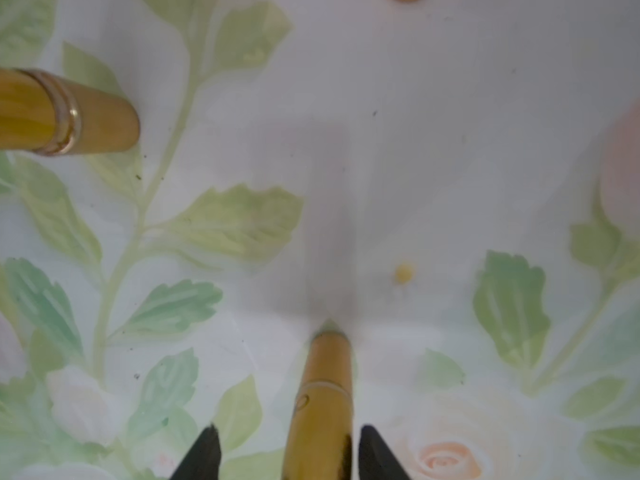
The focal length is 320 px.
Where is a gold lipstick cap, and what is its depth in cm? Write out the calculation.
Position in the image: (29, 110)
Endpoints: (7, 148), (23, 70)
Apparent size = √((23 - 7)² + (148 - 70)²) = 80 px
Actual size ≈ 1.8 cm
Depth = focal length × actual size / apparent size = 320 × 1.8 / 80 = 7.2 cm
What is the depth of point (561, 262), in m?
0.12
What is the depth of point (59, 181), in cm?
12.1
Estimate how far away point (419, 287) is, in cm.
12.7
